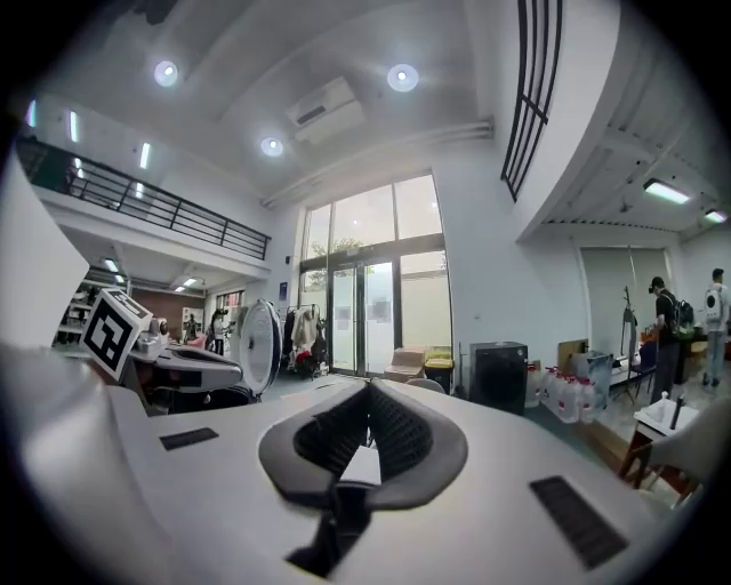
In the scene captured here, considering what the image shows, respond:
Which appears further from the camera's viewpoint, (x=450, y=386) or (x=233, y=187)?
(x=233, y=187)

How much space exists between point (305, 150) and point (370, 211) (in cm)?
317.8

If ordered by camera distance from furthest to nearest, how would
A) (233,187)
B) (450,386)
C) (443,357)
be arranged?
(233,187)
(443,357)
(450,386)

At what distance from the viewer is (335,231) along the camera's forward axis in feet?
19.154

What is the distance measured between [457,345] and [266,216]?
845.5 centimetres

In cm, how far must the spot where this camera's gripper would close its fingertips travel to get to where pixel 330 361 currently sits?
559.2

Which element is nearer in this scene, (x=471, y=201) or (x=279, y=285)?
(x=471, y=201)

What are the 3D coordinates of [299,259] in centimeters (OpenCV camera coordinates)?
(-251.7, -136.1, 614.8)

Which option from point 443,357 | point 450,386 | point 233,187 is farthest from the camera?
point 233,187

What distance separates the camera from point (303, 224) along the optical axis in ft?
20.749

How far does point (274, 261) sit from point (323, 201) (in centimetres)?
302.4

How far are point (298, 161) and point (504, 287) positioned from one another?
7.108 meters

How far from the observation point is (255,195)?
6039 millimetres

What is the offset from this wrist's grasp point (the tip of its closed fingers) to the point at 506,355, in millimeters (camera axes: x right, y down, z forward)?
(1999, 799, 1934)

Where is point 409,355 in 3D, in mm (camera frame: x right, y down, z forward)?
(895, 1272, 3573)

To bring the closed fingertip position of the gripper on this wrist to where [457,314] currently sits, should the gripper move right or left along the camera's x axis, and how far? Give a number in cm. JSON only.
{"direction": "right", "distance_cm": 199.1}

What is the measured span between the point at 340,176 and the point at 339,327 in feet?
16.774

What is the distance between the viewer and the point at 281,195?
233.69 inches

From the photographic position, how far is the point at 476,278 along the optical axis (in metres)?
3.501

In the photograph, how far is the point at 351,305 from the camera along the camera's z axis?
517.5 cm

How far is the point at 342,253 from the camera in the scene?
546.5 cm

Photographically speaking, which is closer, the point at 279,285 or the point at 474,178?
the point at 474,178

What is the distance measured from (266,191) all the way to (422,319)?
7980mm

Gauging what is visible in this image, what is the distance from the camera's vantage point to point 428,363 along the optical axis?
3.350 metres

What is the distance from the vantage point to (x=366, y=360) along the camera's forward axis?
473.2 cm

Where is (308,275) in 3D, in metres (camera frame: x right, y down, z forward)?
(-2.103, -0.740, 6.036)

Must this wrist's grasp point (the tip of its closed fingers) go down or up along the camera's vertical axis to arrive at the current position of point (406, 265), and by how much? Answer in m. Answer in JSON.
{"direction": "up", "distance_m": 0.893}
